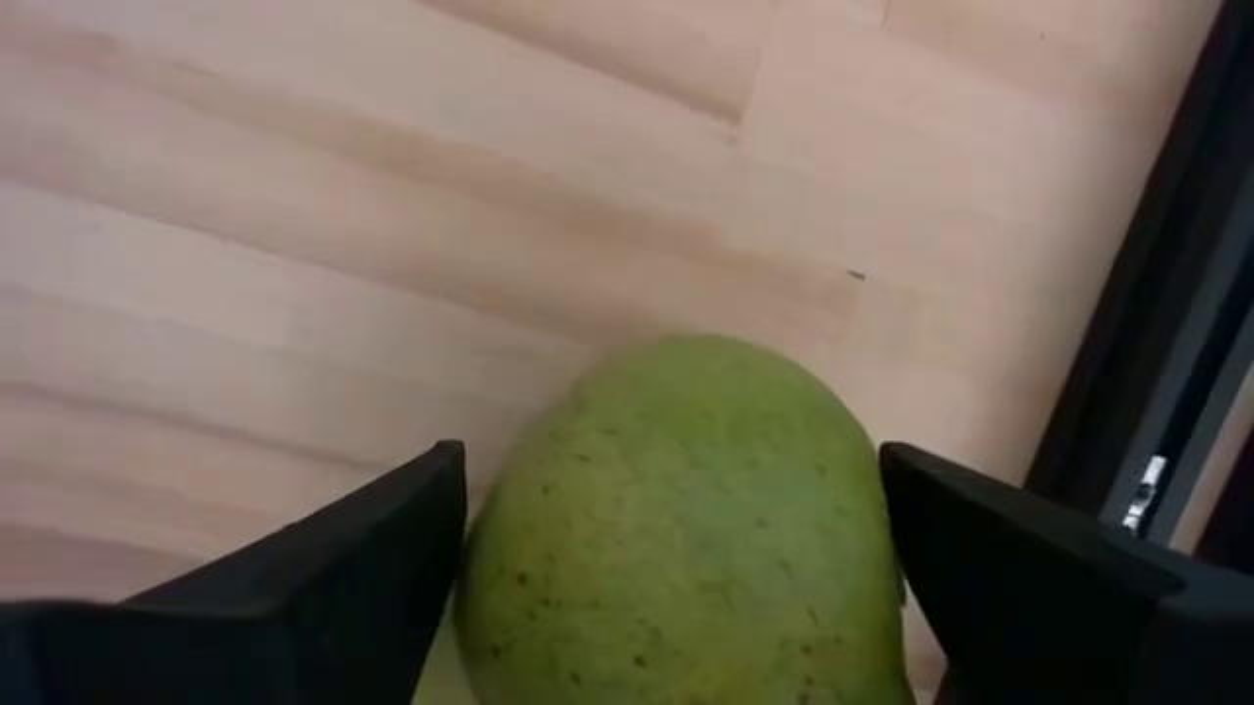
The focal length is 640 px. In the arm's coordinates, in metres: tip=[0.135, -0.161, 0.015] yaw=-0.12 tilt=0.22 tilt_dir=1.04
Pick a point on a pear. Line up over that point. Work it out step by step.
Pear: at (684, 519)
Where the gripper would land: (683, 463)
Gap right in the picture ≈ -0.006 m
Gap up in the picture ≈ 0.004 m
Picture right, in the arm's axes = (cos(yaw), sin(yaw)) = (cos(-0.12), sin(-0.12)) = (0.993, -0.120)
Picture up, in the arm's axes = (-sin(yaw), cos(yaw)) = (0.120, 0.993)
Move = gap right · picture right + gap up · picture up = -0.006 · (0.993, -0.120) + 0.004 · (0.120, 0.993) = (-0.005, 0.005) m
Target = tip + move = (0.135, -0.161) + (-0.005, 0.005) = (0.130, -0.156) m
Distance to move = √((-0.005)² + 0.005²) = 0.007 m
Lined up before the move (within 0.02 m)? 0.007 < 0.02, so yes
